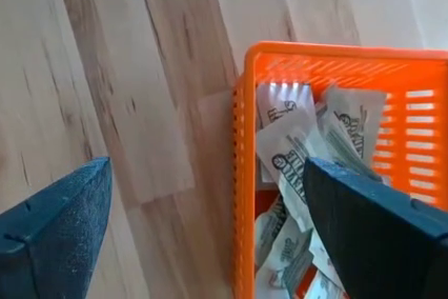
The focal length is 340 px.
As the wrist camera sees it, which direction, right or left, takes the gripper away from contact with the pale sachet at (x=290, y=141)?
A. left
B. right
A
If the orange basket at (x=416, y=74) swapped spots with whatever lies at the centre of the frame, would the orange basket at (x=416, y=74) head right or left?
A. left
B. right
A
